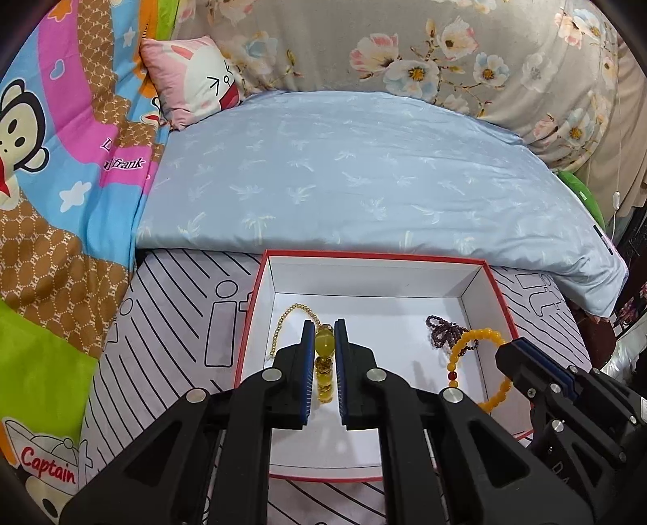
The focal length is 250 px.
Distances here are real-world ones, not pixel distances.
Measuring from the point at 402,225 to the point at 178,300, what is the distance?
285mm

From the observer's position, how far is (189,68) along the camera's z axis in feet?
1.584

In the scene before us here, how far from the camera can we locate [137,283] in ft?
0.856

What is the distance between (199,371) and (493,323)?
0.953 feet

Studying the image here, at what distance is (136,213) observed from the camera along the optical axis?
0.949 feet

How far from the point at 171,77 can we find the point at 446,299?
33.08 inches

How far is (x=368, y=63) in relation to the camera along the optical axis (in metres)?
0.688

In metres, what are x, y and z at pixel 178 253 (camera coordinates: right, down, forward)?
(-0.196, -0.012, 0.297)

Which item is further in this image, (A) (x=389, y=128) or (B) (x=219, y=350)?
(A) (x=389, y=128)

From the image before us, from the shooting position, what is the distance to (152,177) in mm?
357

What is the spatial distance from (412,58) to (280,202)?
838 mm

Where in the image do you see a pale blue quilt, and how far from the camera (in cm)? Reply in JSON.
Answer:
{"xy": [364, 170], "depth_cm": 39.6}

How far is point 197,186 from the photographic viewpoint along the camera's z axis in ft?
1.123

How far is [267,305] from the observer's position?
0.752 ft

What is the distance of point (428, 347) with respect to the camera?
0.226 m

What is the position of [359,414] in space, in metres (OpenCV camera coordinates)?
(0.011, 0.046, 0.065)

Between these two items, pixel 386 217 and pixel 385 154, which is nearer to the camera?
pixel 386 217

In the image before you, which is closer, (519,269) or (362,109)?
(519,269)

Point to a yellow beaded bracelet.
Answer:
(324, 366)
